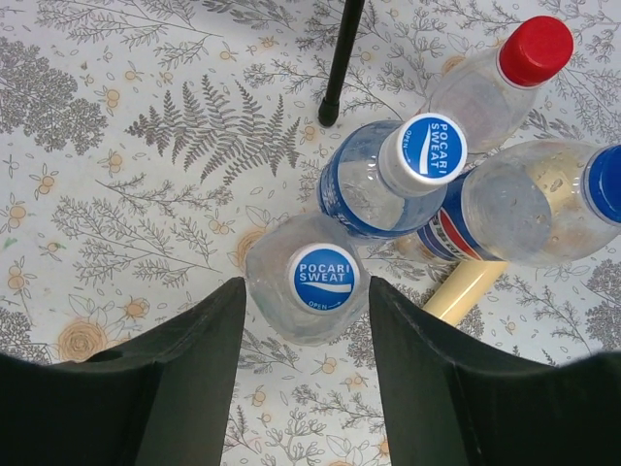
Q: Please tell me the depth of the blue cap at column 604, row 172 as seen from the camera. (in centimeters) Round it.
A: 14
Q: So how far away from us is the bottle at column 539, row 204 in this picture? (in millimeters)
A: 166
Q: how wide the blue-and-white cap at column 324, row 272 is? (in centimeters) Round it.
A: 3
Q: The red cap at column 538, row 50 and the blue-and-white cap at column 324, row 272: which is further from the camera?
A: red cap
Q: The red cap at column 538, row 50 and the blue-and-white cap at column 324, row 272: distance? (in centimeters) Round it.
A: 16
